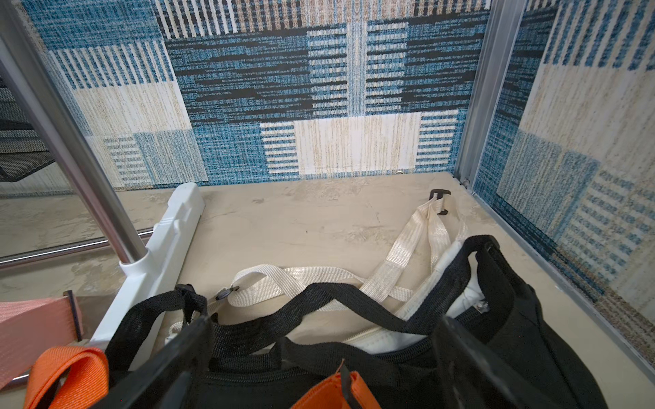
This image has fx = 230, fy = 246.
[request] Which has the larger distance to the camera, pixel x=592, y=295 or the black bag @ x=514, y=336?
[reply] Pixel x=592, y=295
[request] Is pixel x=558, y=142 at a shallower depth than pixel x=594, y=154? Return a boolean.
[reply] False
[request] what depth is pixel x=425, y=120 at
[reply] 18 inches
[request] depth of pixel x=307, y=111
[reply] 18 inches
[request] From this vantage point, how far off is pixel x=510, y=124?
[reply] 15 inches
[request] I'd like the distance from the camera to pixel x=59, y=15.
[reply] 15 inches
